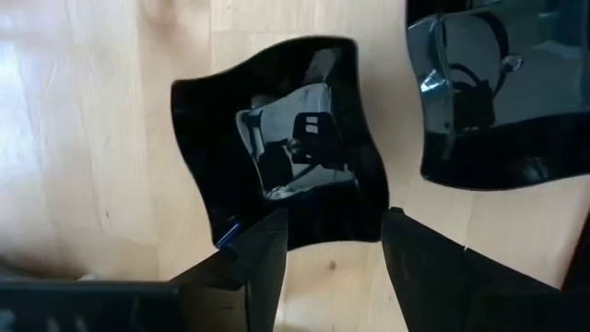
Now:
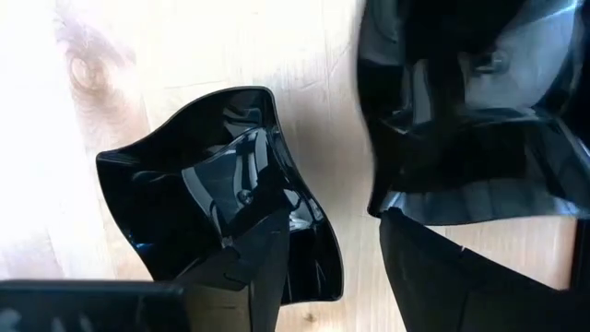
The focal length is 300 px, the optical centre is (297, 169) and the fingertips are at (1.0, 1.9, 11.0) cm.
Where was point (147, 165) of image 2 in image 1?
[208, 101]
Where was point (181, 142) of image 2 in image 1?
[246, 84]
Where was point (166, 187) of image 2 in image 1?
[225, 125]
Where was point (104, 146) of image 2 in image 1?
[162, 79]
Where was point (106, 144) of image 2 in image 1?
[164, 77]
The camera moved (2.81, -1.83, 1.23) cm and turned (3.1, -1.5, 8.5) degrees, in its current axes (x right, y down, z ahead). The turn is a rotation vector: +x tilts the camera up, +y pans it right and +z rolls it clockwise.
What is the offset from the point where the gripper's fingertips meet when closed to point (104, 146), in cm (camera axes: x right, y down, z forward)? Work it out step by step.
Same point in image 1: (162, 79)
Lens distortion: small
Without the rotation = (162, 79) rotated by (-3.1, 1.5, -8.5) degrees = (163, 117)
Disparity in x = 163 − 104 = 59 px
Pixels from centre = 163 − 297 = -134 px
Depth = (focal length × move right − pixels from centre × move ahead) / disparity = (300 × 2.81 − (-134) × 1.23) / 59 = (843 − (-164.82)) / 59 = 1007.82 / 59 = 17.1 cm
Right of the camera ≈ -11.2 cm
Down from the camera ≈ -1.3 cm
Offset = (right, down, depth) − fingertips = (-11.2, -1.3, 17.1) − (1.0, 1.9, 11.0) = (-12.2, -3.2, 6.1) cm
Would the fingertips close on that exact spot? no
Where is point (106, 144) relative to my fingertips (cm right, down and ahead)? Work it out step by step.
Same point in image 1: (164, 77)
Lens distortion: small
Without the rotation = (164, 77) rotated by (-3.1, 1.5, -8.5) degrees = (164, 115)
Disparity in x = 164 − 106 = 58 px
Pixels from centre = 164 − 297 = -133 px
Depth = (focal length × move right − pixels from centre × move ahead) / disparity = (300 × 2.81 − (-133) × 1.23) / 58 = (843 − (-163.59)) / 58 = 1006.59 / 58 = 17.4 cm
Right of the camera = (x − centre x) × depth / focal length = (106 − 297) × 17.4 / 300 = -11.1 cm
Down from the camera = (y − centre y) × depth / focal length = (144 − 169) × 17.4 / 300 = -1.4 cm
Offset = (right, down, depth) − fingertips = (-11.1, -1.4, 17.4) − (1.0, 1.9, 11.0) = (-12.1, -3.3, 6.4) cm
Would the fingertips close on that exact spot? no
